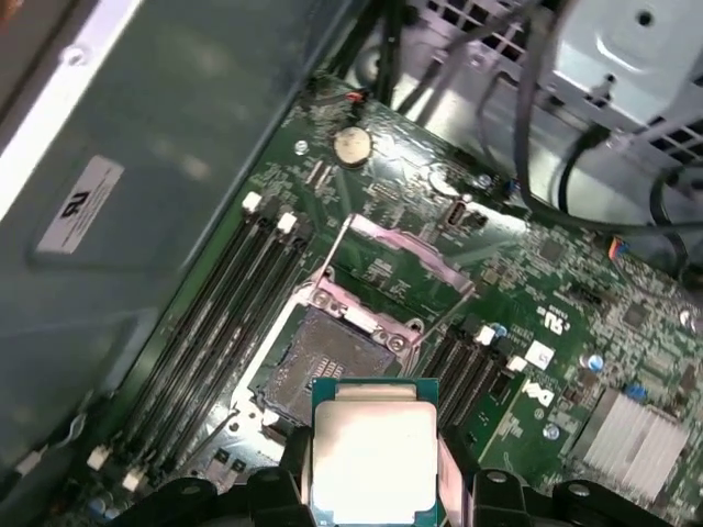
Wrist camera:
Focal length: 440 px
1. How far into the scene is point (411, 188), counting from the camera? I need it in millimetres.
237 millimetres
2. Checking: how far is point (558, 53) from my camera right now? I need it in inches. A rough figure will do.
6 inches
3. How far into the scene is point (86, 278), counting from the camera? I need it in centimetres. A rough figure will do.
14 centimetres
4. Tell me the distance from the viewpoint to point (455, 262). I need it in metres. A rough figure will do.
0.24 metres
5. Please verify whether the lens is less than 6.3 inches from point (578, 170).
no
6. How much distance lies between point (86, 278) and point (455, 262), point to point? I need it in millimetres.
172 millimetres
